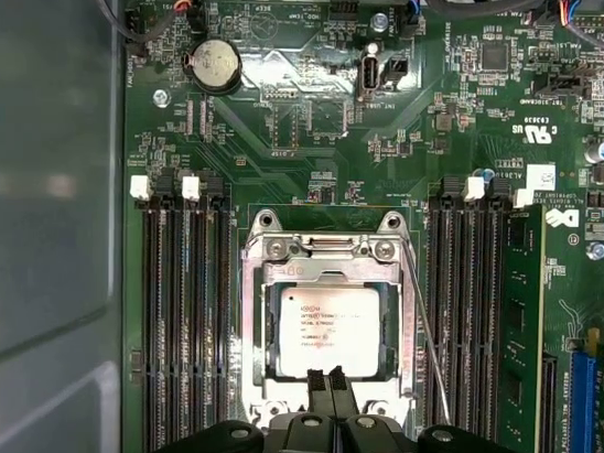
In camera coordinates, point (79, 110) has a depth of 0.158 meters.
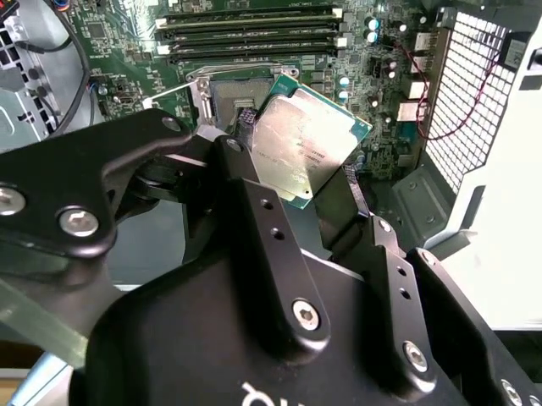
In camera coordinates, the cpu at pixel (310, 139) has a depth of 0.150 meters.
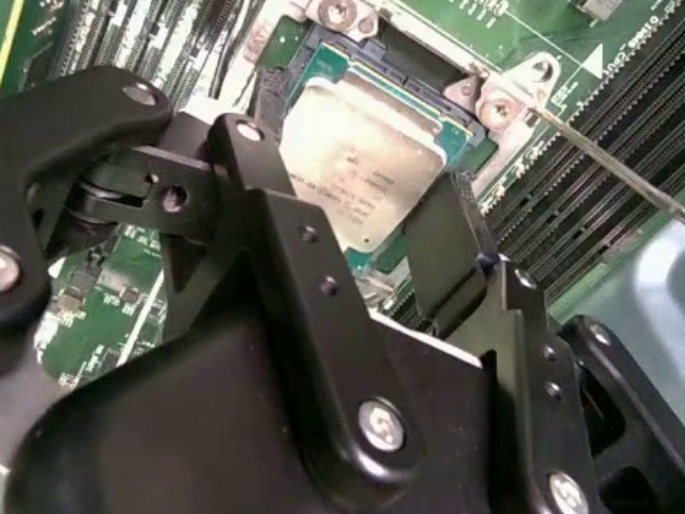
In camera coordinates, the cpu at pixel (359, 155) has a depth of 0.145 meters.
